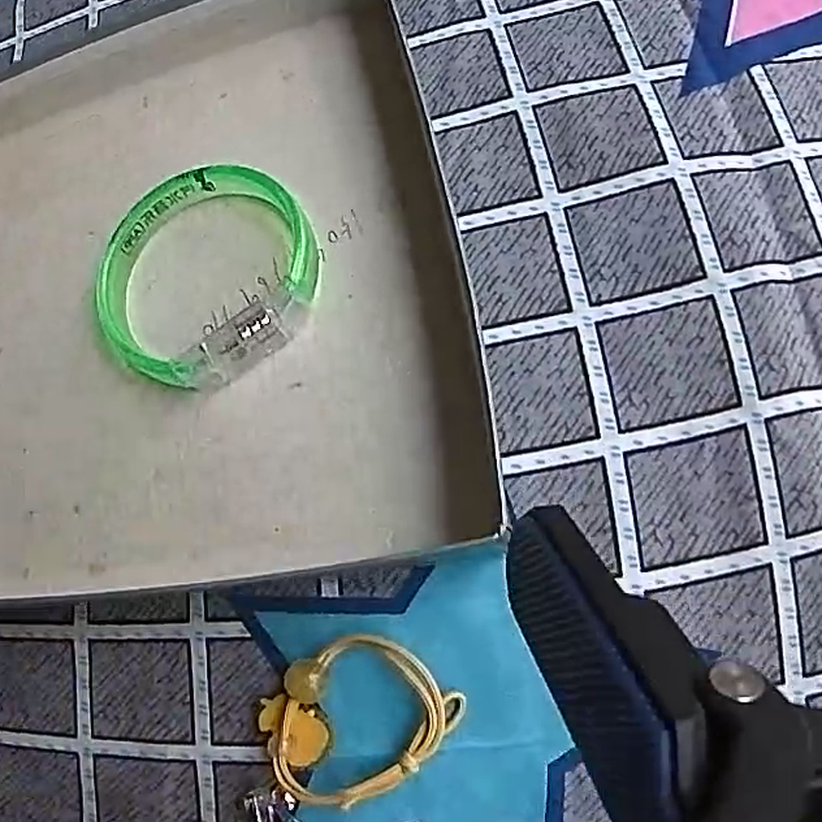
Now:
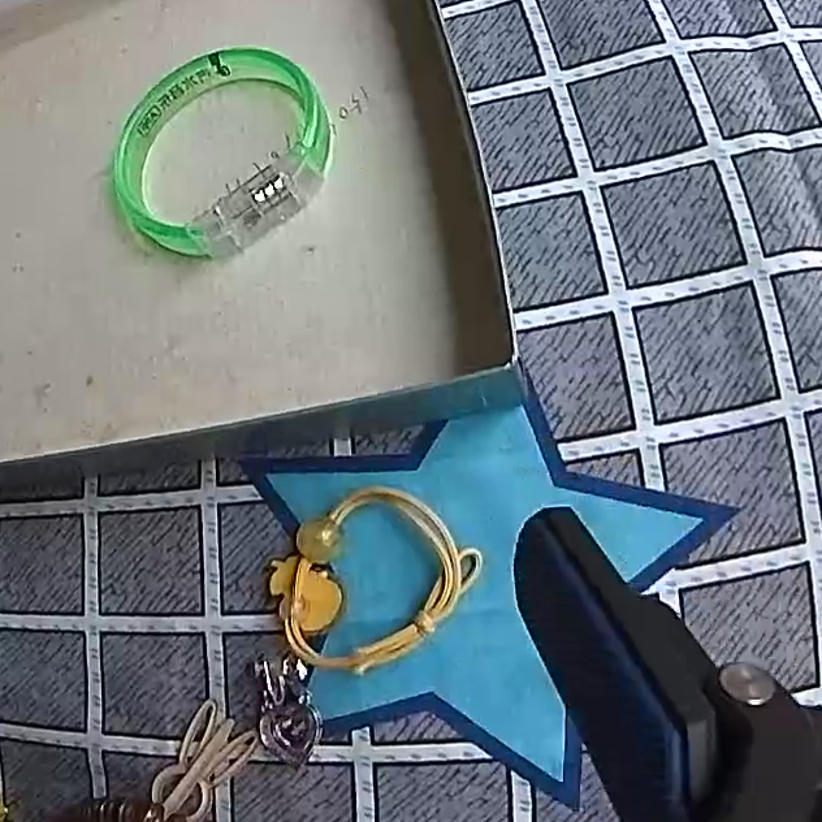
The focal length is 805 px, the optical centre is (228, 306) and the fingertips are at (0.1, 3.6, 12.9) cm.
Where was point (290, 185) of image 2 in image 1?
[277, 320]
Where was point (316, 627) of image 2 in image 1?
[304, 762]
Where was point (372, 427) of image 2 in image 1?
[359, 571]
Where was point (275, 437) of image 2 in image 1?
[262, 586]
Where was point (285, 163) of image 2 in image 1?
[273, 294]
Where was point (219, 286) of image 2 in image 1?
[205, 420]
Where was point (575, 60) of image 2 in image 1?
[573, 181]
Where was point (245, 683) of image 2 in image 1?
[234, 809]
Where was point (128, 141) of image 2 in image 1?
[111, 260]
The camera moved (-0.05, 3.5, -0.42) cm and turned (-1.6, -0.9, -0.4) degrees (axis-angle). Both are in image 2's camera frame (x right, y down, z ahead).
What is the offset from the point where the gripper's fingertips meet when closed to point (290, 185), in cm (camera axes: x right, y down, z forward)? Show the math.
Match in image 1: (277, 320)
Lens distortion: small
With the camera's turn undone = (277, 320) rotated by (1.6, 0.9, 0.4) degrees = (290, 298)
Parallax in y = 298 - 185 = 113 px
Pixels from centre = 298 - 306 = -8 px
Depth = (focal length × move down - pixels from centre × move ahead) / parallax = (805 × 3.5 - (-8) × (-0.42)) / 113 = (2817.5 - 3.36) / 113 = 2814.14 / 113 = 24.9 cm
Right of the camera = (x - centre x) × depth / focal length = (290 - 228) × 24.9 / 805 = 1.9 cm
Down from the camera = (y - centre y) × depth / focal length = (185 - 306) × 24.9 / 805 = -3.7 cm
From the fingertips = (right, down, depth) - fingertips = (1.9, -3.7, 24.9) - (0.1, 3.6, 12.9) = (1.8, -7.3, 12.0) cm
Between the fingers? no
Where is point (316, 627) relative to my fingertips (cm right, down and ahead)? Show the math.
Match in image 1: (304, 762)
Lens distortion: too large to triangulate
Depth by eye ≈ 20.5 cm
Right of the camera ≈ 2.4 cm
Down from the camera ≈ 8.7 cm
From the fingertips = (right, down, depth) - fingertips = (2.4, 8.7, 20.5) - (0.1, 3.6, 12.9) = (2.3, 5.1, 7.6) cm
Between the fingers? no
